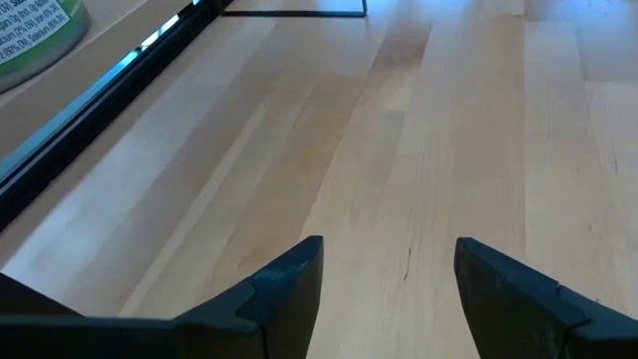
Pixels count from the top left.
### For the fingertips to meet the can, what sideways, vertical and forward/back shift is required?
0.116 metres to the left, then 0.070 metres up, then 0.037 metres forward

